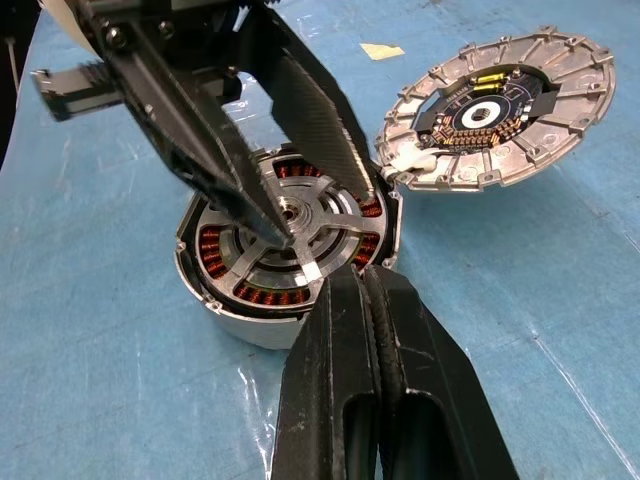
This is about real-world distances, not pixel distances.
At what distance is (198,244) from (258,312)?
40mm

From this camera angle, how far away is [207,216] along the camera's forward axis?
6.60 inches

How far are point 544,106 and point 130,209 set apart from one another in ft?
0.697

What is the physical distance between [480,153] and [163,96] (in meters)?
0.115

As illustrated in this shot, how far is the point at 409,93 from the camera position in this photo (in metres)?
0.198

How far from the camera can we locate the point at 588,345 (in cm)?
15.5

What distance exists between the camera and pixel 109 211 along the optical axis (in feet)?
0.750

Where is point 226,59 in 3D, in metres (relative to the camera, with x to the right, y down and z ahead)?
(-0.030, -0.062, 0.133)

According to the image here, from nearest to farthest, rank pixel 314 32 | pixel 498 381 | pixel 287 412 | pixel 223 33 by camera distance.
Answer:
pixel 287 412 < pixel 223 33 < pixel 498 381 < pixel 314 32

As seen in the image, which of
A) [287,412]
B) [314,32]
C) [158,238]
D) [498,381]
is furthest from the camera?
[314,32]

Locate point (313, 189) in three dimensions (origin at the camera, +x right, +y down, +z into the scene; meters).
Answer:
(-0.001, -0.023, 0.175)

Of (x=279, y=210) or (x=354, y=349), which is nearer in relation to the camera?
(x=354, y=349)

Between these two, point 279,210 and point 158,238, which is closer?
point 279,210

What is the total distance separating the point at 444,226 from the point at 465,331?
5.5cm

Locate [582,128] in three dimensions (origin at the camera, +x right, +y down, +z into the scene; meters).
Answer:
(0.090, -0.038, 0.131)

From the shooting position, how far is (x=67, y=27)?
12.5 centimetres

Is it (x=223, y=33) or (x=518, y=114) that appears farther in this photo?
(x=518, y=114)

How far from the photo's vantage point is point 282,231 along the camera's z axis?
3.89 inches

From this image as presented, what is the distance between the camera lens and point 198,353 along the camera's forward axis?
0.171 meters

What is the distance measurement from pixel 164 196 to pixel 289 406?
19.5 cm

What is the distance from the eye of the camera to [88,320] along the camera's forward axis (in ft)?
0.612

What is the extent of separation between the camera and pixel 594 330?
15.8 centimetres

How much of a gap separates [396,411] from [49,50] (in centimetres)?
45.2
